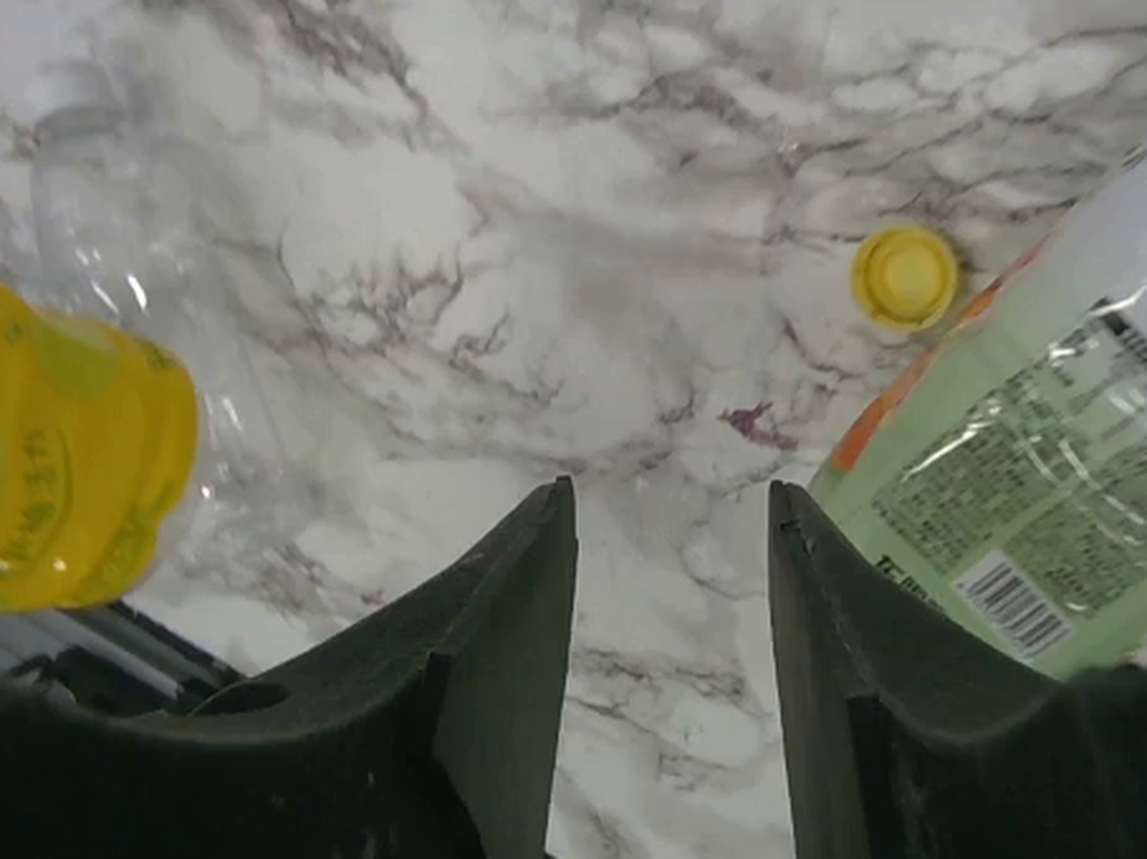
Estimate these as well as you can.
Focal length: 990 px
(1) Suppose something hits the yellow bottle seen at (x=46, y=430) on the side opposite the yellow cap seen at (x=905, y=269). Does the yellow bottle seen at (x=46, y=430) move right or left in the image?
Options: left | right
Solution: right
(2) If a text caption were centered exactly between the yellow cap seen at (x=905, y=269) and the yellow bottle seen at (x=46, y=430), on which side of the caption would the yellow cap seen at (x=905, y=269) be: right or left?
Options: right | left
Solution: right
